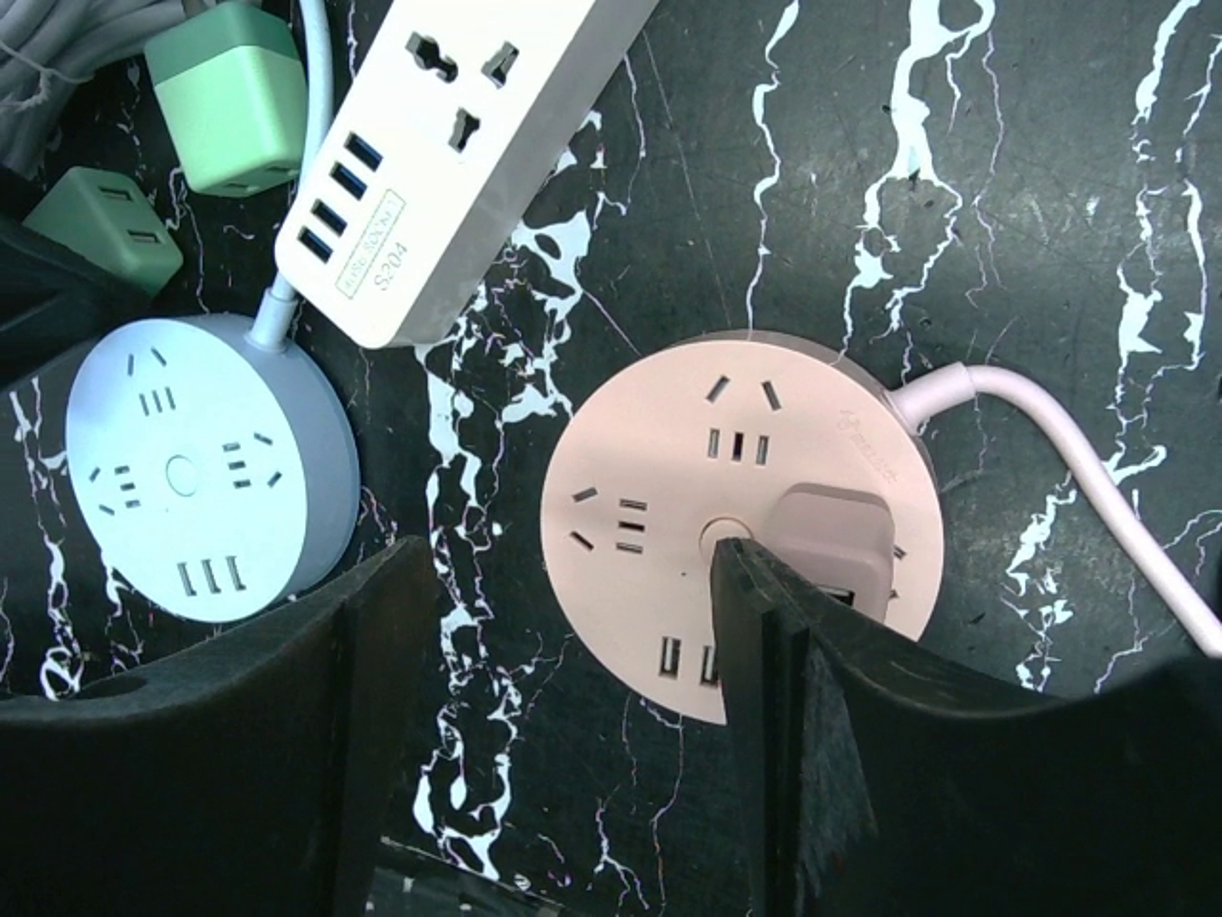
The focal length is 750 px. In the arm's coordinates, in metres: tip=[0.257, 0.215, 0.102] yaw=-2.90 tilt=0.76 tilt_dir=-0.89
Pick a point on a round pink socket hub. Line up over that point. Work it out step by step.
Round pink socket hub: at (736, 499)
Going straight down, the gripper lands at: (655, 487)
Error right in the picture ≈ 0.022 m
Error up in the picture ≈ -0.001 m
Picture right, in the arm's axes = (cos(yaw), sin(yaw)) = (cos(-2.90), sin(-2.90)) = (-0.971, -0.239)
Picture up, in the arm's axes = (-sin(yaw), cos(yaw)) = (0.239, -0.971)
Move = error right * picture right + error up * picture up = 0.022 * (-0.971, -0.239) + (-0.001) * (0.239, -0.971) = (-0.022, -0.004) m
Goal = tip + move = (0.257, 0.215) + (-0.022, -0.004) = (0.235, 0.211) m
Length of the move = sqrt((-0.022)^2 + (-0.004)^2) = 0.022 m
Lined up to begin with (within 0.02 m)? 0.022 >= 0.02, so no
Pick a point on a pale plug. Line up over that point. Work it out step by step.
Pale plug: at (841, 545)
Going straight down, the gripper lands at: (655, 487)
Error right in the picture ≈ 0.051 m
Error up in the picture ≈ 0.003 m
Picture right, in the arm's axes = (cos(yaw), sin(yaw)) = (cos(-2.90), sin(-2.90)) = (-0.971, -0.239)
Picture up, in the arm's axes = (-sin(yaw), cos(yaw)) = (0.239, -0.971)
Move = error right * picture right + error up * picture up = 0.051 * (-0.971, -0.239) + 0.003 * (0.239, -0.971) = (-0.049, -0.015) m
Goal = tip + move = (0.257, 0.215) + (-0.049, -0.015) = (0.208, 0.200) m
Length of the move = sqrt((-0.049)^2 + (-0.015)^2) = 0.051 m
Lined up to begin with (within 0.02 m)? 0.051 >= 0.02, so no
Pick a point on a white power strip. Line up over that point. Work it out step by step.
White power strip: at (457, 136)
Going straight down, the gripper lands at: (655, 487)
Error right in the picture ≈ -0.057 m
Error up in the picture ≈ 0.092 m
Picture right, in the arm's axes = (cos(yaw), sin(yaw)) = (cos(-2.90), sin(-2.90)) = (-0.971, -0.239)
Picture up, in the arm's axes = (-sin(yaw), cos(yaw)) = (0.239, -0.971)
Move = error right * picture right + error up * picture up = -0.057 * (-0.971, -0.239) + 0.092 * (0.239, -0.971) = (0.077, -0.076) m
Goal = tip + move = (0.257, 0.215) + (0.077, -0.076) = (0.334, 0.139) m
Length of the move = sqrt(0.077^2 + (-0.076)^2) = 0.108 m
Lined up to begin with (within 0.02 m)? 0.108 >= 0.02, so no
